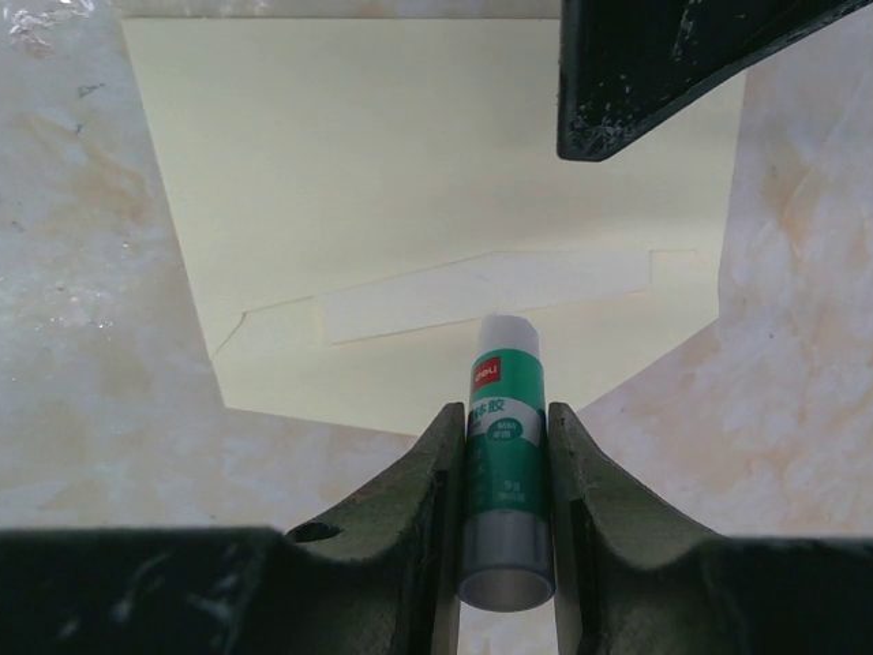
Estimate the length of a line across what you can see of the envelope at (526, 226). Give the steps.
Actual size ≈ 22.0 cm
Endpoints: (176, 226), (723, 226)
Size in the image = 723 - 176 = 547 px
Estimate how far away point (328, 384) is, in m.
0.232
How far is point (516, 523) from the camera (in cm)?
11.3
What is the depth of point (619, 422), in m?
0.297
